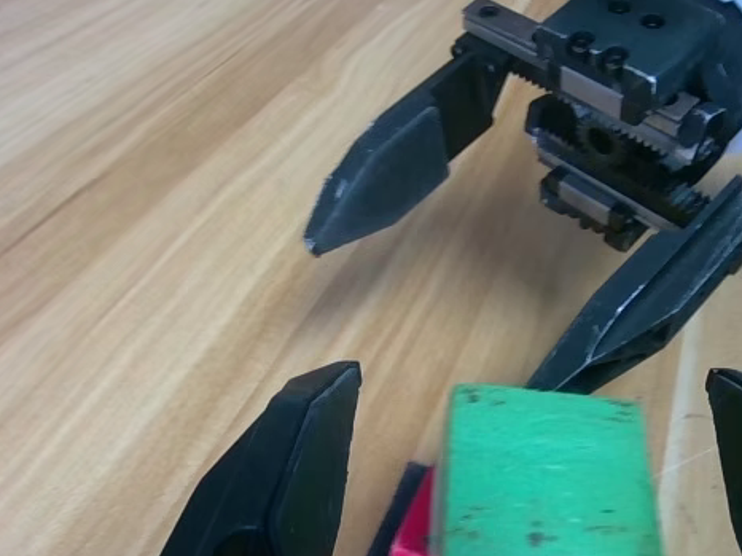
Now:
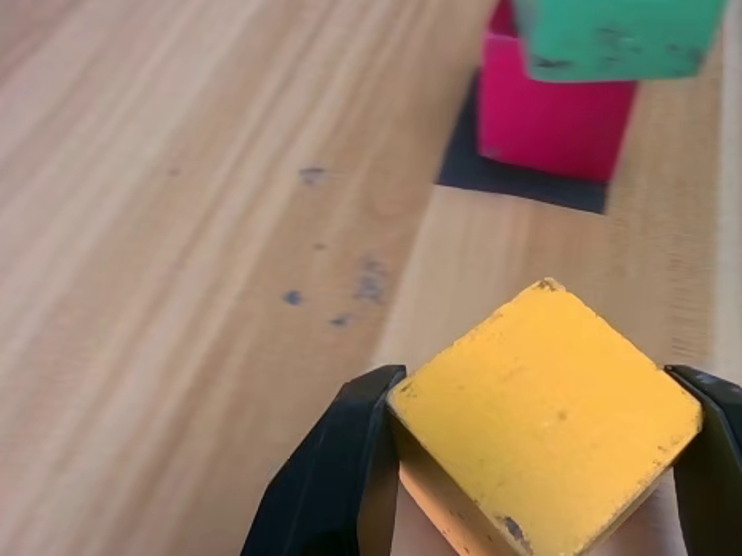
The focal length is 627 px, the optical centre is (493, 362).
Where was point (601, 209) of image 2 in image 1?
out of view
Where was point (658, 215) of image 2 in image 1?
out of view
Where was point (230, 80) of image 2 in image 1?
[144, 461]
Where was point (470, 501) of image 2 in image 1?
moved
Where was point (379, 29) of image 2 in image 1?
hidden
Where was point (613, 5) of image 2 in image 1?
out of view
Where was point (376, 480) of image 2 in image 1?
on the gripper
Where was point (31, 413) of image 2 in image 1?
out of view
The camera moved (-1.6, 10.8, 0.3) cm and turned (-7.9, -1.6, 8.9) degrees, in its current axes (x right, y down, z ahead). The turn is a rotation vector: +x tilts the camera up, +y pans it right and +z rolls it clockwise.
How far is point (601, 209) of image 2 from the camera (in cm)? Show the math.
In image 1: out of view, so can't triangulate
Depth by eye ~ 17.5 cm
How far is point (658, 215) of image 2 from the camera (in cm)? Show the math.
In image 1: out of view, so can't triangulate
Depth by eye ~ 17.5 cm
